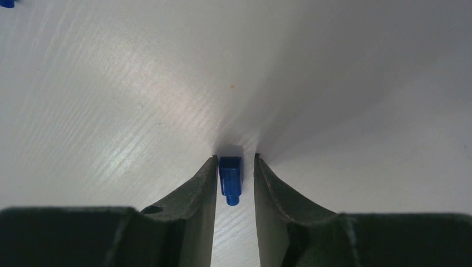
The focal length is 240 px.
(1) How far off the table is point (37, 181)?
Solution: 0.0 inches
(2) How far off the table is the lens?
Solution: 4.7 inches
